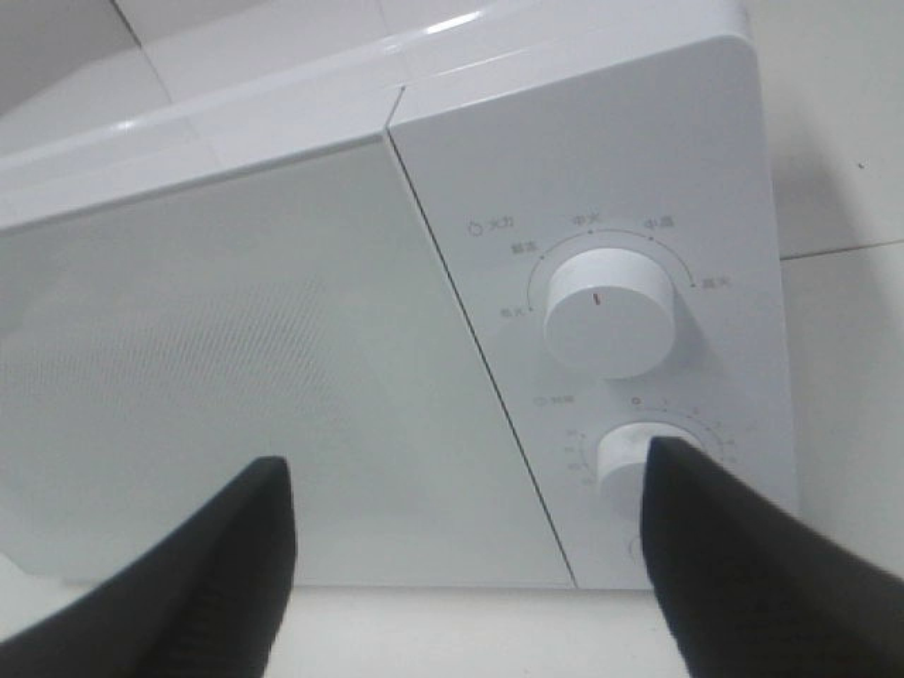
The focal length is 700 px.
the larger white power knob at [610, 302] offset left or right of the fingertips: right 4 centimeters
gripper advance needed to reach the larger white power knob at [610, 302]: 9 centimeters
the microwave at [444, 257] along-axis offset from the jaw tips: 11 centimeters
the microwave height off gripper centerline, wrist view: up 2 centimeters
